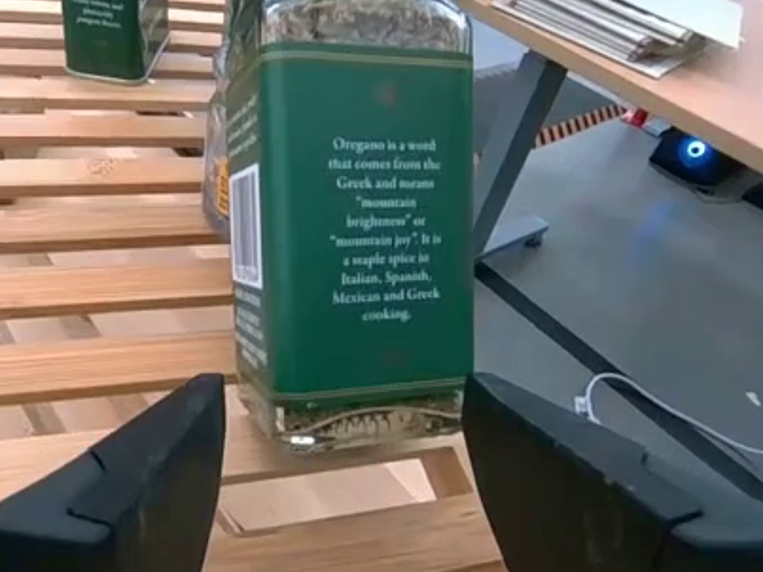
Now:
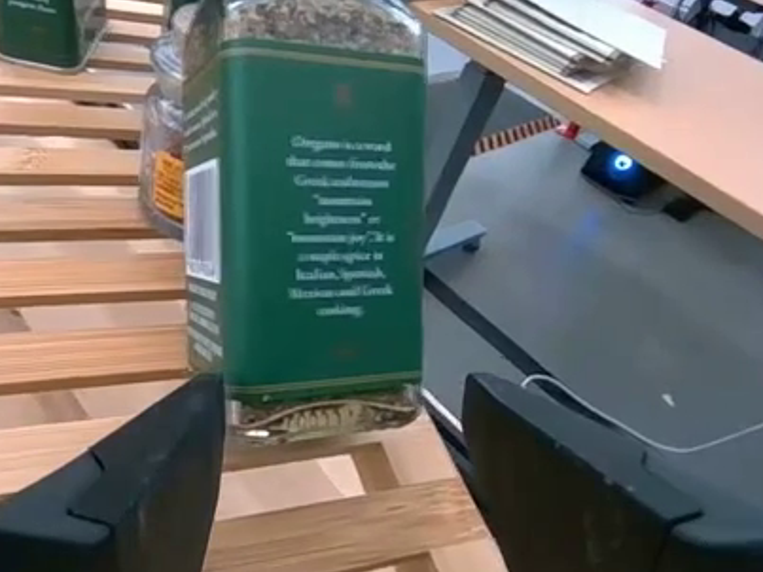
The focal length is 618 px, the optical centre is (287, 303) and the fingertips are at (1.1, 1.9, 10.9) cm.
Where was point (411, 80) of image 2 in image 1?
[456, 75]
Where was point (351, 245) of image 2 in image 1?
[396, 247]
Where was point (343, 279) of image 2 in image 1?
[387, 283]
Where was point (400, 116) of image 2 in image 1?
[445, 113]
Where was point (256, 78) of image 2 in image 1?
[295, 81]
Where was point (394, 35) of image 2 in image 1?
[438, 29]
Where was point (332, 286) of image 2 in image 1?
[377, 290]
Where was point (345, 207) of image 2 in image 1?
[389, 209]
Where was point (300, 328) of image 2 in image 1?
[344, 333]
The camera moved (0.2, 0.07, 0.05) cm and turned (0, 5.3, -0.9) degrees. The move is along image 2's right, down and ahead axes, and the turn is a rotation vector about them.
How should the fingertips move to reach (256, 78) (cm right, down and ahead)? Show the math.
Same point in image 1: (295, 81)
Lens distortion: too large to triangulate
Depth ≈ 10.8 cm
Right of the camera = (x - centre x) * depth / focal length = (256 - 287) * 10.8 / 618 = -0.5 cm
Down from the camera = (y - centre y) * depth / focal length = (78 - 303) * 10.8 / 618 = -3.9 cm
From the fingertips = (right, down, depth) - fingertips = (-0.5, -3.9, 10.8) - (1.1, 1.9, 10.9) = (-1.6, -5.8, -0.1) cm
Between the fingers? no
